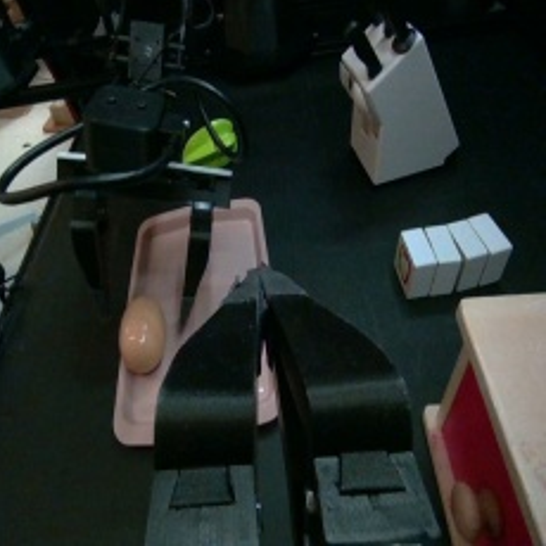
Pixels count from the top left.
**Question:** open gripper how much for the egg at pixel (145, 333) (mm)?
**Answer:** My estimate is 38 mm.

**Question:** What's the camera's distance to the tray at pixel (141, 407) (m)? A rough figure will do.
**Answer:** That's 0.32 m.

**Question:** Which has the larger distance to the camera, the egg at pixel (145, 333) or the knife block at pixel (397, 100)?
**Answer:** The knife block is farther.

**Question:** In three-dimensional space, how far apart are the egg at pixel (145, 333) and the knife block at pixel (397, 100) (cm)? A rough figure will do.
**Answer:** Approximately 30 cm.

